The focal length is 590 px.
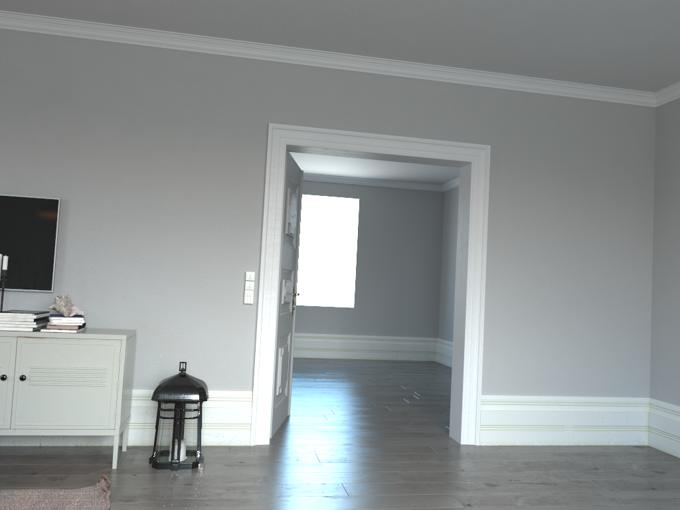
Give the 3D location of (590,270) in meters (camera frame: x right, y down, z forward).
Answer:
(1.93, 0.15, 4.54)

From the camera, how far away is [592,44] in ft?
12.5

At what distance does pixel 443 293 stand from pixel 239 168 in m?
5.61

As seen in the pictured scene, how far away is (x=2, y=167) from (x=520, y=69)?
3600mm

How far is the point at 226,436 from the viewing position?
3.92 m

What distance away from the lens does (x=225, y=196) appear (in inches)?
159

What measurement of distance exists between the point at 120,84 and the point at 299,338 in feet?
17.8

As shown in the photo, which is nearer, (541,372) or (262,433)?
(262,433)

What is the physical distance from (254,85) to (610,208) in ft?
9.44

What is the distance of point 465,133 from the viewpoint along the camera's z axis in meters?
4.39

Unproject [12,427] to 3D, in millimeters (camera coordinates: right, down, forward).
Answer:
(-1805, 972, 3250)

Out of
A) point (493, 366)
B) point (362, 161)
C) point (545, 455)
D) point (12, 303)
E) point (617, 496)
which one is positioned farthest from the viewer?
point (362, 161)

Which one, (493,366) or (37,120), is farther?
(493,366)

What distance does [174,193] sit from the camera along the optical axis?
398 centimetres

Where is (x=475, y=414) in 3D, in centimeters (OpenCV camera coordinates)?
(98, 119, 428)

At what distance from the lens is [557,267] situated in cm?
449

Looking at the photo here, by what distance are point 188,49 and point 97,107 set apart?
0.73 m

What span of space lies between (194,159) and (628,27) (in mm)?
2859

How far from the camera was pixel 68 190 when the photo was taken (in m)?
3.85

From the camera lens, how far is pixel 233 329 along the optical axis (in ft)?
13.2

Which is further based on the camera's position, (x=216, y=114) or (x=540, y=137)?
(x=540, y=137)

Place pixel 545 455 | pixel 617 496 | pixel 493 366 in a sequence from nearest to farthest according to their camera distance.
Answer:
pixel 617 496 → pixel 545 455 → pixel 493 366

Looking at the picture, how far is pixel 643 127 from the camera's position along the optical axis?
4684 mm
